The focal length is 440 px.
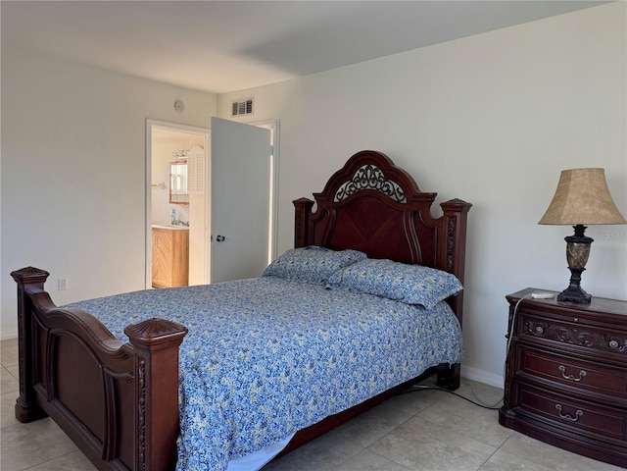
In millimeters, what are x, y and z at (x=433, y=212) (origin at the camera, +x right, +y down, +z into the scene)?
(943, -181, 3453)

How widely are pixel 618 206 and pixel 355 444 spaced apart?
6.82ft

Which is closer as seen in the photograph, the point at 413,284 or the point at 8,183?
the point at 413,284

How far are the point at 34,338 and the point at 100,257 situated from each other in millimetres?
2021

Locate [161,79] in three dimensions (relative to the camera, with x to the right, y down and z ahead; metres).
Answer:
(-1.59, -1.62, 4.59)

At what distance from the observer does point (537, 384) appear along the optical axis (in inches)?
97.6

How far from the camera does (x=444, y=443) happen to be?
2.39m

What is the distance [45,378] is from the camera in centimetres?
233

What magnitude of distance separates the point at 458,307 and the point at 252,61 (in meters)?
2.69

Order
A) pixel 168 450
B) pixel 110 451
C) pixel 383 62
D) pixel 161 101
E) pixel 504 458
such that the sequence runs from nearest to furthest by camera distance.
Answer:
1. pixel 168 450
2. pixel 110 451
3. pixel 504 458
4. pixel 383 62
5. pixel 161 101

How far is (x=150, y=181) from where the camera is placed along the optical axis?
185 inches

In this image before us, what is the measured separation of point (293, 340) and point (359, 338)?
41cm

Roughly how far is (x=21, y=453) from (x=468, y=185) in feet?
10.4

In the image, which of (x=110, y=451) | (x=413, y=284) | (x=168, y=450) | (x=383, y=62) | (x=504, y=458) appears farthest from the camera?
(x=383, y=62)

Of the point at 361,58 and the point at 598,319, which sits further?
the point at 361,58

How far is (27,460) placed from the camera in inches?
82.7

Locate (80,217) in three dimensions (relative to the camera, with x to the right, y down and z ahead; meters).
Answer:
(-2.23, -0.17, 4.22)

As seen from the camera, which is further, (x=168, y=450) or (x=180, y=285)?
(x=180, y=285)

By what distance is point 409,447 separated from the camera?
2.33 meters

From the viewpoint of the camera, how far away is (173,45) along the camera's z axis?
139 inches

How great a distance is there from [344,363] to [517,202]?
1768 mm

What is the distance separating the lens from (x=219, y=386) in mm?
1611

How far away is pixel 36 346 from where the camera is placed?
245 cm
